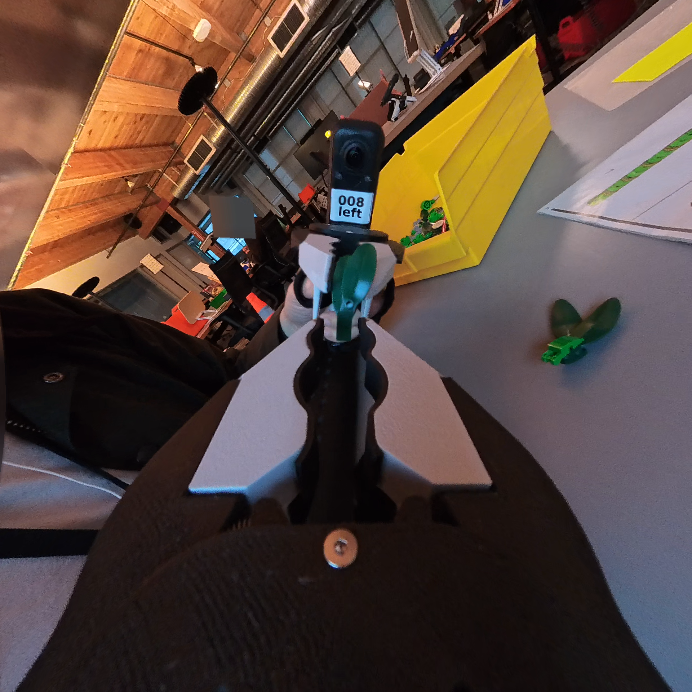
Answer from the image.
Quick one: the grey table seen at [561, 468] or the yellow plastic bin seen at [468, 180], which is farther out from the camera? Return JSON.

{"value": "yellow plastic bin"}

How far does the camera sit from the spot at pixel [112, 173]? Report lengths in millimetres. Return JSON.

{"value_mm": 4159}

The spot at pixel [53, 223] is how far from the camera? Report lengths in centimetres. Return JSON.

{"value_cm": 418.1}

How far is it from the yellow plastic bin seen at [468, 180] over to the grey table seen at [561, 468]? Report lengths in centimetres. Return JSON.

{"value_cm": 25.0}

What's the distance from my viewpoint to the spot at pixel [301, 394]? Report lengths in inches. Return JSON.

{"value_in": 3.6}

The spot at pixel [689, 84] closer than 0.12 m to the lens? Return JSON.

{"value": false}

